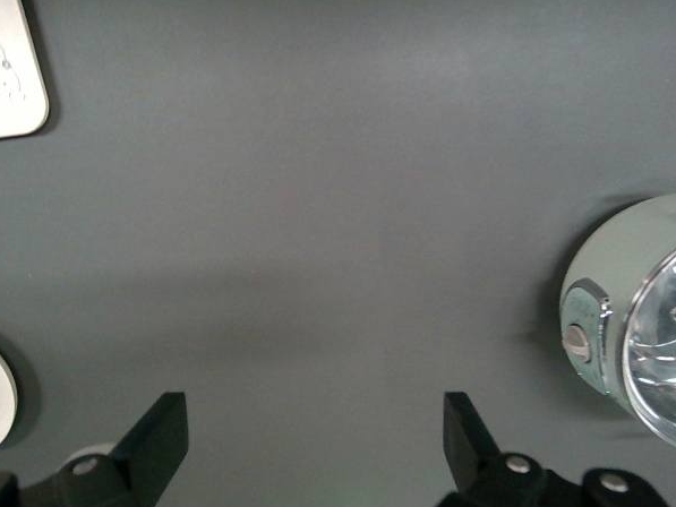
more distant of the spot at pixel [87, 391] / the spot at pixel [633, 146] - The spot at pixel [87, 391]
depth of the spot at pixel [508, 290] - 53 cm
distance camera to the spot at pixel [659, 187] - 49 cm
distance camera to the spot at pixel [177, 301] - 54 cm
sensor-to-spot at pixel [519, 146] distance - 49 cm
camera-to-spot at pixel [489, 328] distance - 54 cm
